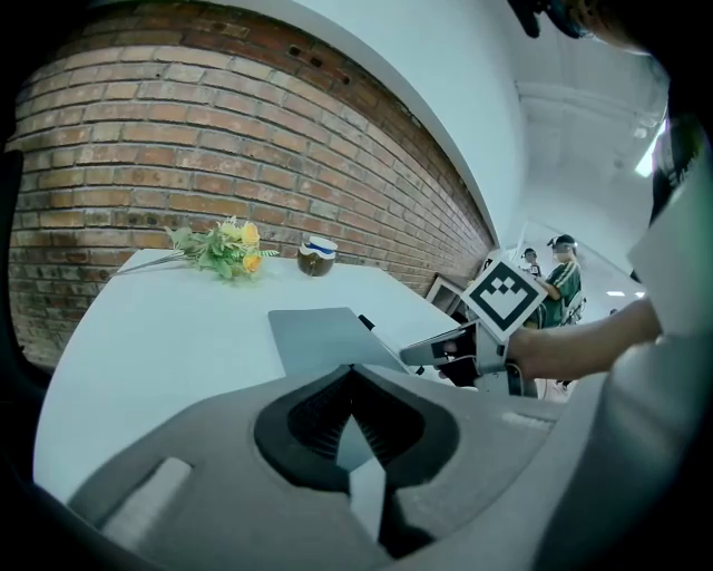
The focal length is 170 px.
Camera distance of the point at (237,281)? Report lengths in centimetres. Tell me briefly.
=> The camera sees the point at (237,281) at a depth of 28.8 centimetres.
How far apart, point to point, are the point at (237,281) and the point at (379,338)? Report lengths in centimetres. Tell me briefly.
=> From the point at (237,281) to the point at (379,338) it is 28.5 centimetres.
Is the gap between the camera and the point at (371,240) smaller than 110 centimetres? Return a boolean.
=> true
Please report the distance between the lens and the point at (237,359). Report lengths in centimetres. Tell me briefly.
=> The point at (237,359) sits 15.8 centimetres from the camera.
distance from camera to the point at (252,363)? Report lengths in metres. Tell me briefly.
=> Relative to the camera, the point at (252,363) sits at a depth of 0.163 metres.
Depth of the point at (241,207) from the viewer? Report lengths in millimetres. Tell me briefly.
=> From the viewpoint of this photo, the point at (241,207) is 426 millimetres away.
